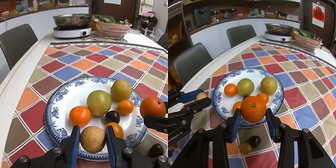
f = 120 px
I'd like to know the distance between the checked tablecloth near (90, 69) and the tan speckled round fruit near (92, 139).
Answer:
about 29.3 cm
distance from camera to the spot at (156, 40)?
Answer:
about 165.9 cm
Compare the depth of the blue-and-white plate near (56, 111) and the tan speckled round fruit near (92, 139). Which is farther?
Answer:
the blue-and-white plate
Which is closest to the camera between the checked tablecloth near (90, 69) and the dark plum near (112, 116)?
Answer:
the dark plum
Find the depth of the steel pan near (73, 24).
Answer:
about 62.2 cm
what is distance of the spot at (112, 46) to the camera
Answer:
about 56.8 cm
